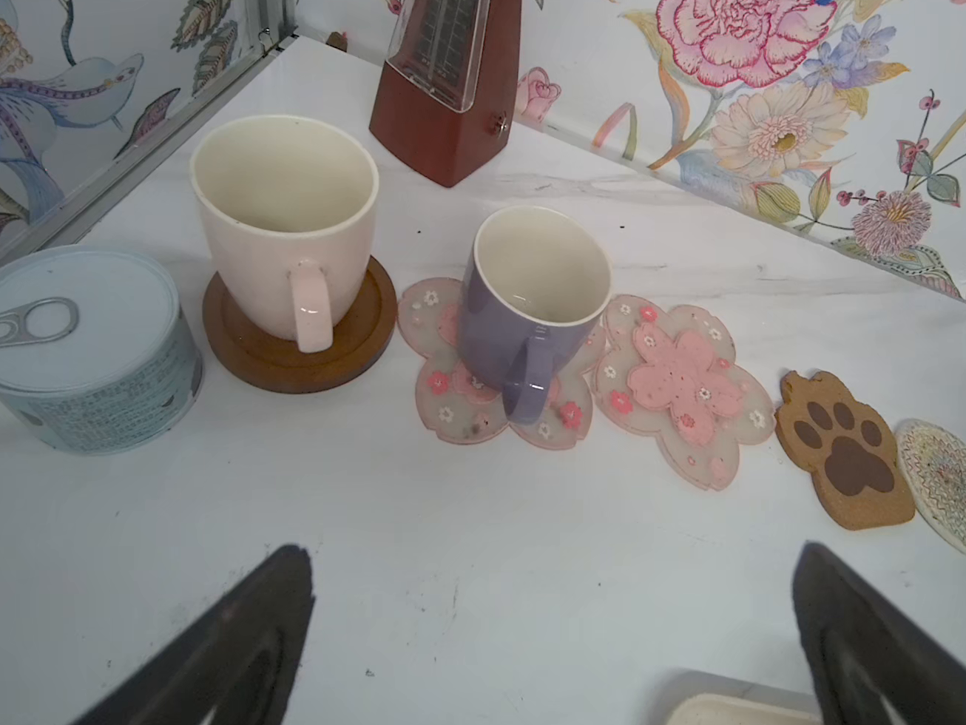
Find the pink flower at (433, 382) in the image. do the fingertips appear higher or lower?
lower

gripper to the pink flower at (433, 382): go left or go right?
left

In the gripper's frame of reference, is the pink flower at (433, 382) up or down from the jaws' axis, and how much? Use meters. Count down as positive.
0.105

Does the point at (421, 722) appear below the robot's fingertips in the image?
yes

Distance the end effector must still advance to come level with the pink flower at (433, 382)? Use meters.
0.202

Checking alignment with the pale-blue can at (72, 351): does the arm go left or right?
left

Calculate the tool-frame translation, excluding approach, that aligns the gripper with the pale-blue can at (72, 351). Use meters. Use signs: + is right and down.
[-0.203, 0.029]

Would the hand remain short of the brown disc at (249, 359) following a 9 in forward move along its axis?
no

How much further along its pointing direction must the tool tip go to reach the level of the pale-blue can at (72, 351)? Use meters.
0.120

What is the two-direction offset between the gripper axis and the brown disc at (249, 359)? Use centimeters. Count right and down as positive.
[-16.9, 7.1]

